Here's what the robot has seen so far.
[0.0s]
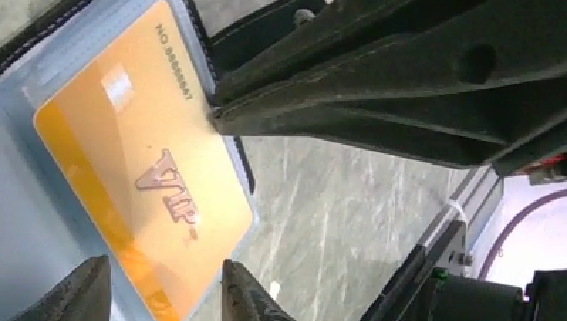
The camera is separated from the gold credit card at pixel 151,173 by 16.7 centimetres.
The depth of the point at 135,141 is 16.1 centimetres.
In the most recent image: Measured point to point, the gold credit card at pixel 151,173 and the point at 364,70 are 6.3 centimetres apart.
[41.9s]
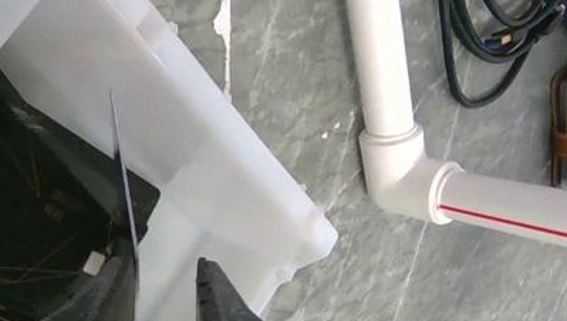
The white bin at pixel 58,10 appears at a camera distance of 15.0 centimetres.
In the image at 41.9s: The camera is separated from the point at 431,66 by 39.7 centimetres.
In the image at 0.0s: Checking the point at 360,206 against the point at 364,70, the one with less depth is the point at 364,70.
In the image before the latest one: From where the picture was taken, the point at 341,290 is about 34.7 centimetres away.
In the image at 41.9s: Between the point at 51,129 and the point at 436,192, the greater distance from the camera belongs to the point at 436,192.
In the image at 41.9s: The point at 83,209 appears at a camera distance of 21.9 centimetres.
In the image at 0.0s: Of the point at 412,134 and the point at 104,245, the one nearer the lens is the point at 104,245.
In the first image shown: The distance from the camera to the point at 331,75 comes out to 16.0 centimetres.
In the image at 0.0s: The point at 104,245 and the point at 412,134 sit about 9.5 centimetres from each other.
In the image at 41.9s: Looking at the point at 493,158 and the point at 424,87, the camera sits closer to the point at 424,87.
